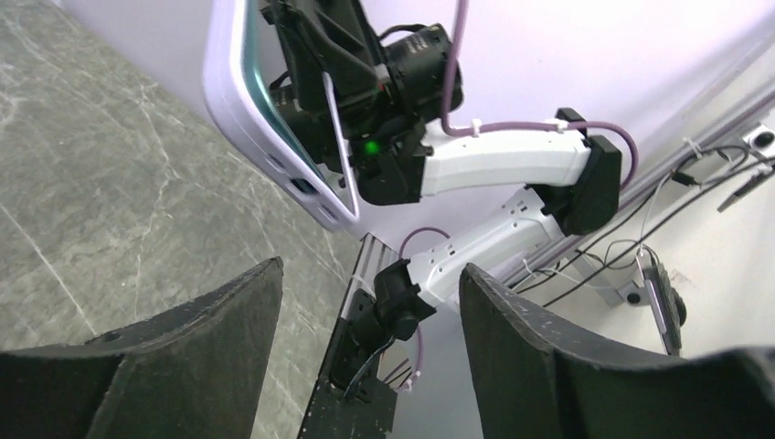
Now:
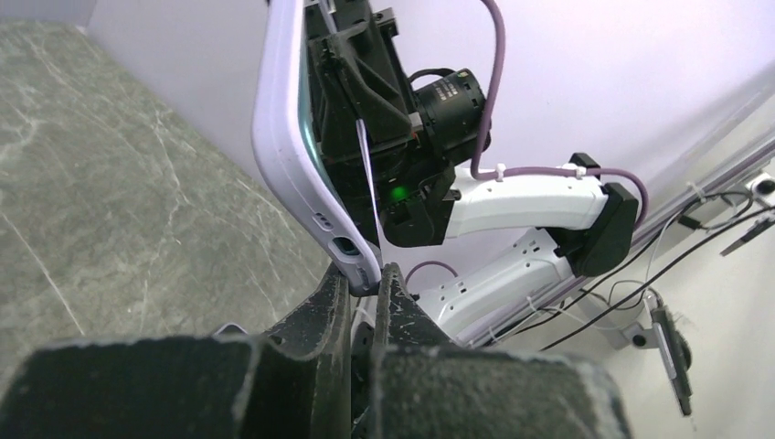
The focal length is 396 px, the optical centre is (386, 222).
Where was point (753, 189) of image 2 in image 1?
[751, 143]
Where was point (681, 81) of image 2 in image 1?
[679, 32]
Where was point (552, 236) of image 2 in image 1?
[539, 194]
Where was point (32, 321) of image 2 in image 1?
[27, 296]
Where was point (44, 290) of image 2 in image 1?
[37, 266]
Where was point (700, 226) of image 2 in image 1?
[693, 181]
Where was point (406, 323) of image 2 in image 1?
on the gripper
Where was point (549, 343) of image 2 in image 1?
[545, 303]
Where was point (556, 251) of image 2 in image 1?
[542, 209]
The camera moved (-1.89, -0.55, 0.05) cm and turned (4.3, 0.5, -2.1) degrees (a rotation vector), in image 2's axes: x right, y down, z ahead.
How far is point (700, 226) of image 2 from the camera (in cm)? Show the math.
In image 1: (693, 181)
Lens distortion: small
Without the rotation = (693, 181) rotated by (-4.3, -0.5, 2.1) degrees = (687, 222)
Shift in x = 687 - 700 = -13 px
Pixels from centre = 687 - 386 = 301 px
Depth = (focal length × move right - pixels from centre × move ahead) / shift = (396 × (-1.89) - 301 × 0.05) / (-13) = (-748.44 - 15.05) / (-13) = -763.49 / (-13) = 58.7 cm
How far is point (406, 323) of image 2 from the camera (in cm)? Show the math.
In image 1: it moves with the camera, so can't triangulate
Estimated depth ≈ 8.6 cm
